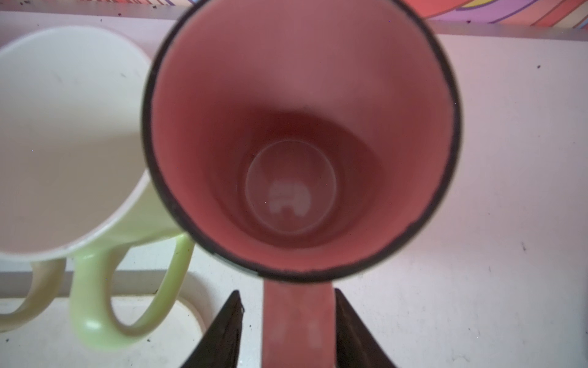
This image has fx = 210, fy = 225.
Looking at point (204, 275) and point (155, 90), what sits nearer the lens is point (155, 90).
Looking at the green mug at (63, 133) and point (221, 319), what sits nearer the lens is point (221, 319).
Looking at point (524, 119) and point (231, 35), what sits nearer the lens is point (231, 35).
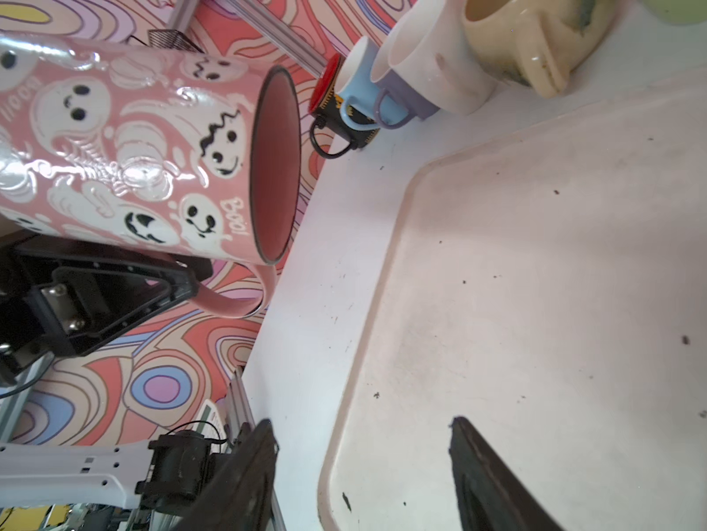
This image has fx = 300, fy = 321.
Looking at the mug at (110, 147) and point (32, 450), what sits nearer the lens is the mug at (110, 147).
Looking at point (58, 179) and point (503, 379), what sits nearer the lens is point (58, 179).
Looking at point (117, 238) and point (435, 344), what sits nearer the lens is point (117, 238).
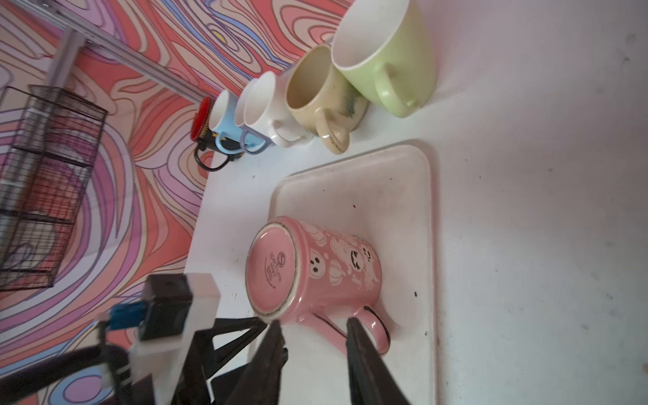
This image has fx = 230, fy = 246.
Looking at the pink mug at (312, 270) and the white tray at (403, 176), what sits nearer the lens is the pink mug.
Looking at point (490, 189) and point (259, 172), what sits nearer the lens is point (490, 189).
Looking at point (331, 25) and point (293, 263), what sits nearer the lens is point (293, 263).
